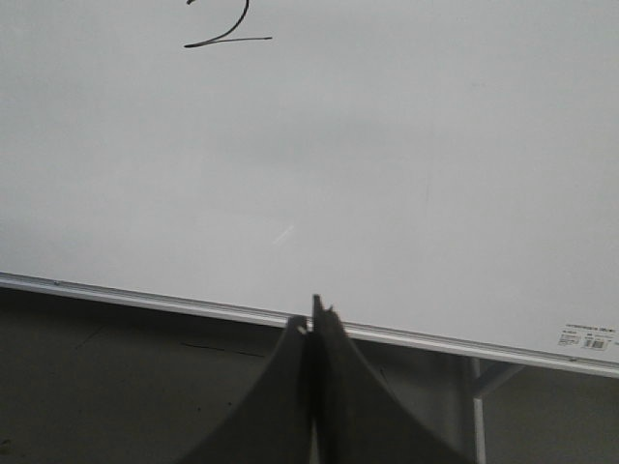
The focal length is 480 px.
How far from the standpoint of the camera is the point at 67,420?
3.509 feet

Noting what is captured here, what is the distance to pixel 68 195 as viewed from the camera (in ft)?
1.484

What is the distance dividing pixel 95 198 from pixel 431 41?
327 mm

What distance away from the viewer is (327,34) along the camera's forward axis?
36.9cm

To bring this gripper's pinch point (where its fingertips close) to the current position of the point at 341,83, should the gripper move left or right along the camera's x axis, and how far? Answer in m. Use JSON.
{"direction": "right", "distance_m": 0.025}

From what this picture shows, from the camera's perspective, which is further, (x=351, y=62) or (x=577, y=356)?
(x=577, y=356)

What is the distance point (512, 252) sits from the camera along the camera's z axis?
0.428 meters

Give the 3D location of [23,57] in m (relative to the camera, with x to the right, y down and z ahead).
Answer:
(-0.236, -0.136, 0.401)

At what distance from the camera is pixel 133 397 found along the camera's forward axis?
1.105 m

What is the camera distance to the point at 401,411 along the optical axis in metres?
0.074

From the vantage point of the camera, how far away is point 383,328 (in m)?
0.480

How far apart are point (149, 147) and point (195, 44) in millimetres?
100

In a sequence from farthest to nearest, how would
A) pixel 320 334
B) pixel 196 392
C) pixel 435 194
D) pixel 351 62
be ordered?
pixel 196 392 > pixel 435 194 > pixel 351 62 > pixel 320 334

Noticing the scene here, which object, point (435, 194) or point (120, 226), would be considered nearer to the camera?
point (435, 194)

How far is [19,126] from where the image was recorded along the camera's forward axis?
427mm

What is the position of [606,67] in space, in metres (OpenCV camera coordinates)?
(0.223, -0.114, 0.357)

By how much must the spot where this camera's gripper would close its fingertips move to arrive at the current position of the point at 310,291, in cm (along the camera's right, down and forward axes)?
(0.1, 3.8, 35.4)

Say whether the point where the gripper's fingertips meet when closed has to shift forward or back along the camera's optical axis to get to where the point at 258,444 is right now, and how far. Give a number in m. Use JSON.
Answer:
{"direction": "back", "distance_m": 0.052}

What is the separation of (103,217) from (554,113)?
0.405 m

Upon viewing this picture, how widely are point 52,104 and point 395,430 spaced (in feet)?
1.436

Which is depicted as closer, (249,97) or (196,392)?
(249,97)

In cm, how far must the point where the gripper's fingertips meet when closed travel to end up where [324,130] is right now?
30.4

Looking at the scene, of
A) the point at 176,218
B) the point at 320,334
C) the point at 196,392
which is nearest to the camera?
the point at 320,334

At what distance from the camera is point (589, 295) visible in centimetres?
43.7

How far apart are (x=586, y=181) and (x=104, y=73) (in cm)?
40.8

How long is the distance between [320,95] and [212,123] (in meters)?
0.096

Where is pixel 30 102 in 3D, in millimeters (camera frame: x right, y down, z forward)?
(-240, -102, 417)
